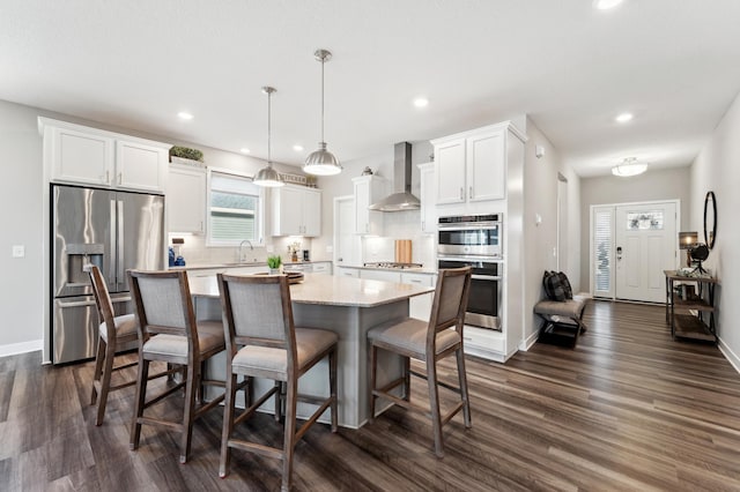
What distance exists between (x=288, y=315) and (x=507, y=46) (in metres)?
2.54

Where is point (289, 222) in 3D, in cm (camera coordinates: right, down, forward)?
(-144, -42, 600)

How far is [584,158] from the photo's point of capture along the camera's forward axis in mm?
5855

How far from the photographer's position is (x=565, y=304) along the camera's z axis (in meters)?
4.16

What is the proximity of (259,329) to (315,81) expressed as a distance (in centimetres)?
245

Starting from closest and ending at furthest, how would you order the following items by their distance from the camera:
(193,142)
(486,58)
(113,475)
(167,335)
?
(113,475)
(167,335)
(486,58)
(193,142)

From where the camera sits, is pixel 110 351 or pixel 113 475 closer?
pixel 113 475

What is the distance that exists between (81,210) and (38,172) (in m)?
0.94

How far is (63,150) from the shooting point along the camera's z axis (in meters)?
3.40

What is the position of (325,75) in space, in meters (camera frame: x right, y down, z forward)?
(-0.40, -1.55, 3.05)

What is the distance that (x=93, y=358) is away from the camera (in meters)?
3.54

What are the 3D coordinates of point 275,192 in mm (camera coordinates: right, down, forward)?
(-1651, -942, 5875)

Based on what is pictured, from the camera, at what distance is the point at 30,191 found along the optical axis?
373 cm

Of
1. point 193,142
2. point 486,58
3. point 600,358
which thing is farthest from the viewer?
point 193,142

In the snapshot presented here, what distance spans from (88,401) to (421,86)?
12.7 feet

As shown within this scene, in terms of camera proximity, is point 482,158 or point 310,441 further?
point 482,158

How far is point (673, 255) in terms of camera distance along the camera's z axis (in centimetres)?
654

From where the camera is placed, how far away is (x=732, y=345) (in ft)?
11.4

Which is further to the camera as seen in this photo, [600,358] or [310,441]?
[600,358]

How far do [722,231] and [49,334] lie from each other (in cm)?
743

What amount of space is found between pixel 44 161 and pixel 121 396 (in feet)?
8.16

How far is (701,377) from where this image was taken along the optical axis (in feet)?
10.2

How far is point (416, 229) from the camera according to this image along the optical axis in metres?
5.27
